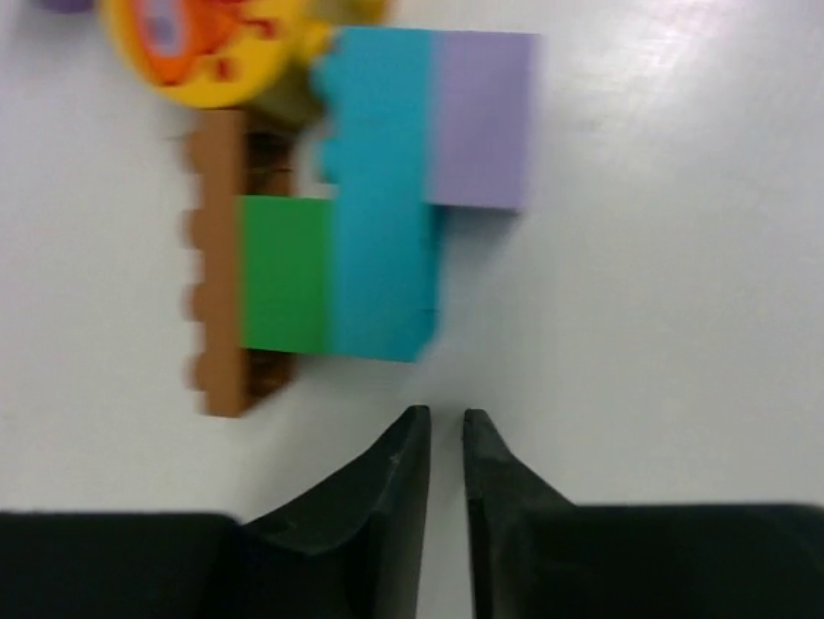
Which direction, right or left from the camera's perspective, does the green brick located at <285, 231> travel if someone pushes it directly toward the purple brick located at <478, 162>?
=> right
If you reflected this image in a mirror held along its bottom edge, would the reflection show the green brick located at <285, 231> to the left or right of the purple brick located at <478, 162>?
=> left
